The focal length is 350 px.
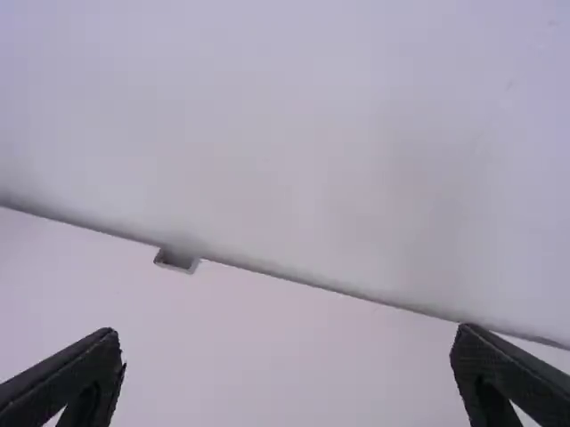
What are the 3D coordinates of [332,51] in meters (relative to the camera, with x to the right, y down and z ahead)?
(0.041, -0.146, 0.304)

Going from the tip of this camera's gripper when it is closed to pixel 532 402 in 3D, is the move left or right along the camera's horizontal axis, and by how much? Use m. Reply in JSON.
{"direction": "right", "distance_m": 0.046}

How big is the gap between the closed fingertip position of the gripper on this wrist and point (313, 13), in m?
0.281

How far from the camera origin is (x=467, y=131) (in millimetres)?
326

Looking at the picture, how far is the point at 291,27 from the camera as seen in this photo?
0.298m

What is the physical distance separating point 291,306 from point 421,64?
349 millimetres

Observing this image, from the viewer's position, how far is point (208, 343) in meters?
0.453

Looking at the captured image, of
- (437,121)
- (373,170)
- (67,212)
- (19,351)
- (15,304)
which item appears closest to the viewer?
(437,121)

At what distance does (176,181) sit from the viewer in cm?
46.2

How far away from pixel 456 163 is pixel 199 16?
0.283m

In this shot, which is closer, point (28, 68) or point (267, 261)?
point (28, 68)

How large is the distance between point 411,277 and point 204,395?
31.1cm

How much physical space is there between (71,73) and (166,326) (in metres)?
0.324

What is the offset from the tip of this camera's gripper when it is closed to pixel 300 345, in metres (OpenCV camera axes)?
(0.019, 0.136, 0.370)

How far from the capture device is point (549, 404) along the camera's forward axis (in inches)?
2.40

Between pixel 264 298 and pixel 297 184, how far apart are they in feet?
0.609

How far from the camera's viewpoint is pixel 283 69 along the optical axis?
32.5cm

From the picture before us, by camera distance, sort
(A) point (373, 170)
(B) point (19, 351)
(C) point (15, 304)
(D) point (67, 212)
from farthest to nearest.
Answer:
(D) point (67, 212) > (C) point (15, 304) > (B) point (19, 351) > (A) point (373, 170)

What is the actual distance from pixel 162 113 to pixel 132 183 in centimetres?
13.9

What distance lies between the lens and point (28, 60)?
382 mm

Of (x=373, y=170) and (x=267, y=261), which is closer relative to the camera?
(x=373, y=170)

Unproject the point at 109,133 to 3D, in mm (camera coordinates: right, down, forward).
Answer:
(-219, -104, 431)

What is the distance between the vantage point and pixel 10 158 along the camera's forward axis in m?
0.507

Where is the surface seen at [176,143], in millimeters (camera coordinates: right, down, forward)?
(-131, -89, 418)

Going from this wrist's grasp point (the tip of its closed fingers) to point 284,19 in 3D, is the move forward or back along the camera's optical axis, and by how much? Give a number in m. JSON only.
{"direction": "forward", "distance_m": 0.200}

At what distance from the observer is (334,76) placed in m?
0.319

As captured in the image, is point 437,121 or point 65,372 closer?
point 65,372
